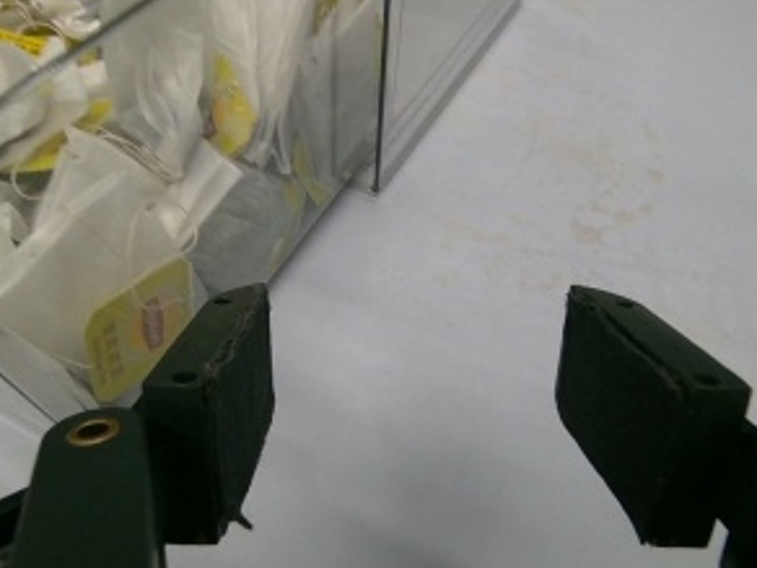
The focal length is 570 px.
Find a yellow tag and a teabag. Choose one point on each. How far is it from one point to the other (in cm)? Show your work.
Yellow tag: at (138, 322), depth ≈ 12.7 cm
Teabag: at (154, 50), depth ≈ 13.8 cm
Offset across the image ≈ 6.7 cm
Depth offset = 13.8 − 12.7 = 1.1 cm
Total distance = √(offset across the image² + depth offset²) = √(6.7² + 1.1²) = 6.8 cm
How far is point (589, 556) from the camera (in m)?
0.139
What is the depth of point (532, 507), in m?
0.146
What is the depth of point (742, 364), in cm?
17.3
